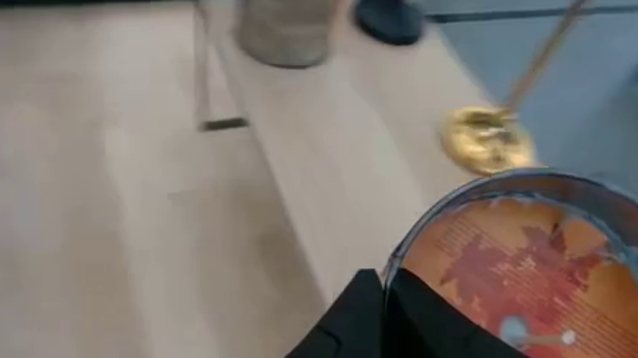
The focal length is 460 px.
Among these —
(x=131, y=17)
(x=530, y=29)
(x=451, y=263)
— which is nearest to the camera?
(x=451, y=263)

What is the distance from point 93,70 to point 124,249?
0.769 feet

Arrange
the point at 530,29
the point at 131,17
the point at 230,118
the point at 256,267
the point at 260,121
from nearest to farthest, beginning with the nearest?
1. the point at 260,121
2. the point at 256,267
3. the point at 230,118
4. the point at 131,17
5. the point at 530,29

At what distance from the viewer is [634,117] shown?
216.9 cm

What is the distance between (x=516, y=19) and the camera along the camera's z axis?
8.229 feet

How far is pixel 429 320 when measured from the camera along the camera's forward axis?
0.245 ft

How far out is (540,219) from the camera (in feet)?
0.404

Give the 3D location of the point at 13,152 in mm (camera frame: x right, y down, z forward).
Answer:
(-284, -24, 435)

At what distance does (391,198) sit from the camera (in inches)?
11.39

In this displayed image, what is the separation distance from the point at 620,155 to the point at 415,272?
7.412ft

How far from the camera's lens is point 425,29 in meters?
0.413

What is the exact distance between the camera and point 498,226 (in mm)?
122

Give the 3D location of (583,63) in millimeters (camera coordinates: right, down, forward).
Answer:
(1390, -607, 2392)

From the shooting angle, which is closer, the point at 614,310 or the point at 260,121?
the point at 614,310

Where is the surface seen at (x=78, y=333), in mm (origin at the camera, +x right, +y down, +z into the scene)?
(-182, 117, 344)

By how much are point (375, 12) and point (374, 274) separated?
34.5 centimetres

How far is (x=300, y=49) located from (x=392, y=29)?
0.319 ft

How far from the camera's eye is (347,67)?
36.6 centimetres

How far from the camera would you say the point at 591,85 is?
7.452ft

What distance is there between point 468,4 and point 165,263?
98.74 inches

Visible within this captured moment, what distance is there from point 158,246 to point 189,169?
9.0 cm

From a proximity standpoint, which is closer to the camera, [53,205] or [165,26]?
[53,205]
